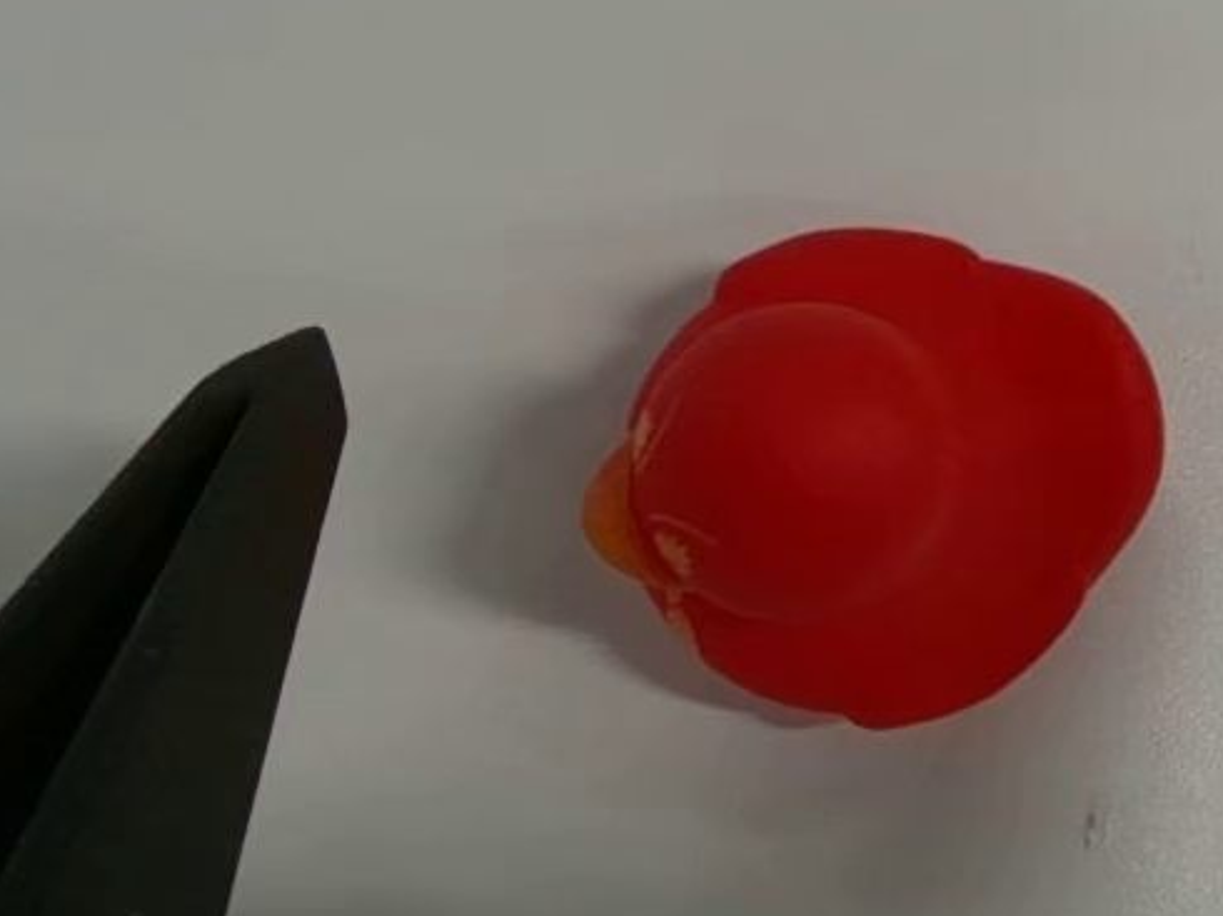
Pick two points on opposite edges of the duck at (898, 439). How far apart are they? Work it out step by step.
True size ≈ 4.7 cm
Opposite edges: (729, 682), (1019, 267)
Apparent size = √((1019 − 729)² + (682 − 267)²) = 506 px
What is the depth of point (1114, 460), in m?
0.148
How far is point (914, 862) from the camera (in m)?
0.160
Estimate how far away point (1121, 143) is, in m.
0.175
